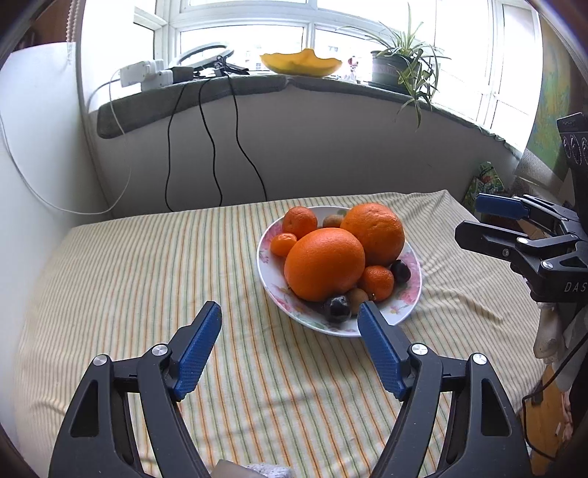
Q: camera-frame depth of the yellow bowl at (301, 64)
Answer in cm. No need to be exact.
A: 35 centimeters
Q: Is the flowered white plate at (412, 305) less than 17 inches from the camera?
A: Yes
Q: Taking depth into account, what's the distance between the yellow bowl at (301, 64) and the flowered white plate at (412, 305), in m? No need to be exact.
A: 0.46 meters
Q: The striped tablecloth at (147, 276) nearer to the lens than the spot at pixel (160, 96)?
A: Yes
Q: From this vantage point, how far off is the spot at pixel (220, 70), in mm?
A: 360 millimeters
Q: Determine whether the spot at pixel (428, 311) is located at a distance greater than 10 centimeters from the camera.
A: Yes
